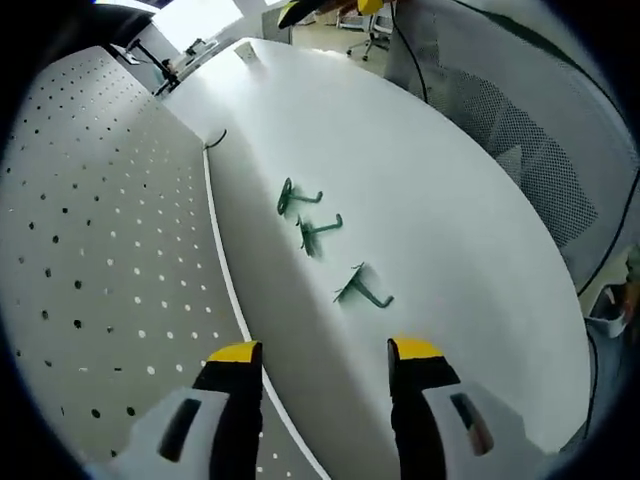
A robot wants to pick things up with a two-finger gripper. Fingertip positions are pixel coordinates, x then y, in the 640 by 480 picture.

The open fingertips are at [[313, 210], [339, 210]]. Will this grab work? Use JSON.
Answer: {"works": false, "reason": "misses"}

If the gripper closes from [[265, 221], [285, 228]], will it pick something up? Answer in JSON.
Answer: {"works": false, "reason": "misses"}

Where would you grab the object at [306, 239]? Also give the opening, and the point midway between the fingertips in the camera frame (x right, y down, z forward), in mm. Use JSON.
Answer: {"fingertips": [[292, 238], [322, 241]], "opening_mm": 33, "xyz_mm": [-17, -5, 215]}

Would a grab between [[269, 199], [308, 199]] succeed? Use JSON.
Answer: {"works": true}

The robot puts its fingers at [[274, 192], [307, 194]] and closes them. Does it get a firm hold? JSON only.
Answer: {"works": true}

